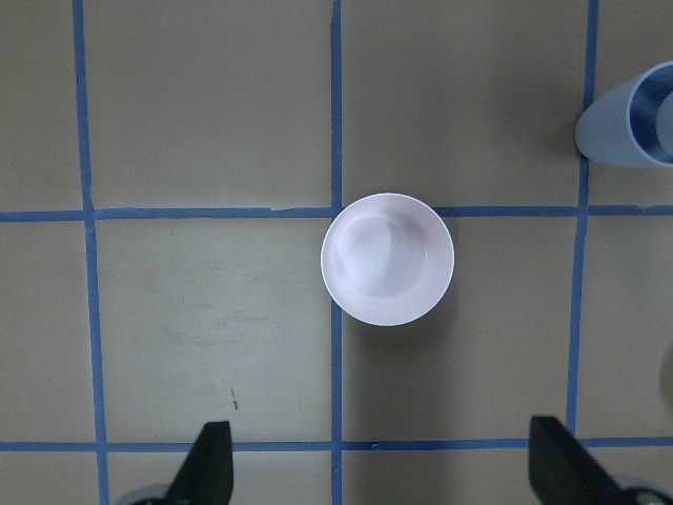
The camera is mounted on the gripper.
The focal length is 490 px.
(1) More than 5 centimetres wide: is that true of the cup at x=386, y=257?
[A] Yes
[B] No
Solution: A
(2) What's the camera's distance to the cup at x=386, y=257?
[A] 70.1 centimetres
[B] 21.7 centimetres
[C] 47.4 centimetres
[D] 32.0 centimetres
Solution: C
